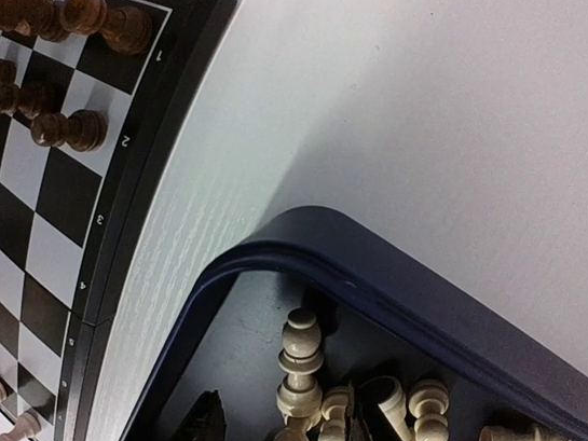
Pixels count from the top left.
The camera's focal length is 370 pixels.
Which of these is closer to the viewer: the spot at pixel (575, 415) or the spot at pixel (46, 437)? spot at pixel (575, 415)
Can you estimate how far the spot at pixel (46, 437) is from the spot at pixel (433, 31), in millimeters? 287
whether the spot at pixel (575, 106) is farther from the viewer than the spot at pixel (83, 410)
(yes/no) no
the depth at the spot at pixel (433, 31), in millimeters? 106
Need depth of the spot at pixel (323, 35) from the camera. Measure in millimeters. 113
